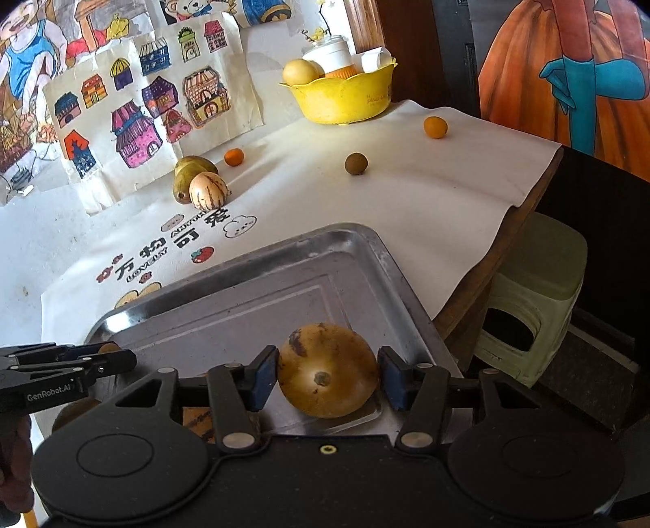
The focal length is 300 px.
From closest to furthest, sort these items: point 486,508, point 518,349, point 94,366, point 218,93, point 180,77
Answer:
1. point 486,508
2. point 94,366
3. point 180,77
4. point 218,93
5. point 518,349

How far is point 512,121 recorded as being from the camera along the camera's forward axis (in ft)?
1.80

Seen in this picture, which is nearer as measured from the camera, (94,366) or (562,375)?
(94,366)

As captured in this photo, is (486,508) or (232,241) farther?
(232,241)

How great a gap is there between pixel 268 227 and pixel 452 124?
33.6 cm

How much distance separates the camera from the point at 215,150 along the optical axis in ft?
1.62

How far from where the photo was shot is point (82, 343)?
0.821 feet

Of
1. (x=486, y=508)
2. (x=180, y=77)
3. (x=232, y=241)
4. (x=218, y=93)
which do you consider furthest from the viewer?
(x=218, y=93)

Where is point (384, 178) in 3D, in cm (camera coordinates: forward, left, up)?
(32.8, -6.3, 11.6)

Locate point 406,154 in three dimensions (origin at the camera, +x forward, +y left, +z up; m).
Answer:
(0.360, -0.101, 0.163)

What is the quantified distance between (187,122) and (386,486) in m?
0.55

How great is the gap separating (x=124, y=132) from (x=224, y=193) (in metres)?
0.23

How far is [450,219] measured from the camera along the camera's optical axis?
24.8 cm

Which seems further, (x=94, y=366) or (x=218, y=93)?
(x=218, y=93)

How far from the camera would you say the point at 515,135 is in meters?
0.36

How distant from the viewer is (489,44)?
447mm

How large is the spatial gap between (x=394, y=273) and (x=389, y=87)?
41.4cm

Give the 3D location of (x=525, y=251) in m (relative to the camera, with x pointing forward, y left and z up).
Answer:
(0.527, -0.405, 0.060)

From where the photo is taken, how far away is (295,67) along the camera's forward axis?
1.299 feet

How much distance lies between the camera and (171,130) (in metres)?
0.41

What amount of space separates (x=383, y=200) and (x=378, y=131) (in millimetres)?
208

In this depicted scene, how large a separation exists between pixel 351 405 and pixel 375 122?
1.563ft

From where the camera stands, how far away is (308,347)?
123mm
